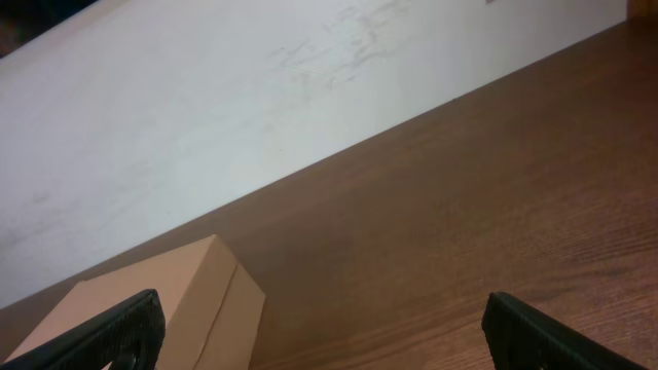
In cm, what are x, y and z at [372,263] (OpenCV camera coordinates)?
(4.9, 8.4, 35.2)

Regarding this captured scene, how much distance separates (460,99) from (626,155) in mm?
302

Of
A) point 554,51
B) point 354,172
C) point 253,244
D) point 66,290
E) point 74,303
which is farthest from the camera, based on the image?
point 66,290

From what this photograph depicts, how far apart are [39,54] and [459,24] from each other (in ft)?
2.21

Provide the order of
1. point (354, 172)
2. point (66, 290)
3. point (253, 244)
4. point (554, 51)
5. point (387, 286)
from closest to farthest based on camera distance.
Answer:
point (387, 286) < point (253, 244) < point (354, 172) < point (554, 51) < point (66, 290)

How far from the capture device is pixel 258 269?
16.96 inches

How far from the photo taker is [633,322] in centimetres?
21.0

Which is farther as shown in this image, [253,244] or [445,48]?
[445,48]

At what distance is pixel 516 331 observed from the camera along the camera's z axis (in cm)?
7.9

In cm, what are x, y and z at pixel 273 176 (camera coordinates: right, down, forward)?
(-10.0, -1.4, 64.4)

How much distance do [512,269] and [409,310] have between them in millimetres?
92

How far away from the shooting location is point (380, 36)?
544mm

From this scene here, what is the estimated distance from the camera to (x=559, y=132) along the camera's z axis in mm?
393

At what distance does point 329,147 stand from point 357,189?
0.530 feet

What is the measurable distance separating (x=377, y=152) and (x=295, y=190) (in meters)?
0.15

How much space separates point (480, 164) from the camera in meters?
0.41

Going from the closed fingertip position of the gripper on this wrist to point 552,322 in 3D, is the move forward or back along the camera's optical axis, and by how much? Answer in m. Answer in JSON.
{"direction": "back", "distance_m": 0.022}

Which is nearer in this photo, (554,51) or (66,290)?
(554,51)

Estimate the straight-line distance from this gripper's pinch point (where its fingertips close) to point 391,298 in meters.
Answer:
0.23

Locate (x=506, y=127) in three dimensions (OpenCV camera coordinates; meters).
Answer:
(0.245, -0.076, 0.451)

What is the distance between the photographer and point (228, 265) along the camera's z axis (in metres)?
0.33

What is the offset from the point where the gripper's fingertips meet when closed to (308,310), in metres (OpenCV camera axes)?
(-0.017, 0.094, 0.242)

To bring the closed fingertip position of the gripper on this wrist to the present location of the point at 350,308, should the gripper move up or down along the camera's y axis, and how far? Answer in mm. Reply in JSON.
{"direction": "down", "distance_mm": 83}

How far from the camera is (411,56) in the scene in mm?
561

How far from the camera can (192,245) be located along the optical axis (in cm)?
33.3

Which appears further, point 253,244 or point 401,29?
point 401,29

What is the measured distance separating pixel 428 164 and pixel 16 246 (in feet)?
2.67
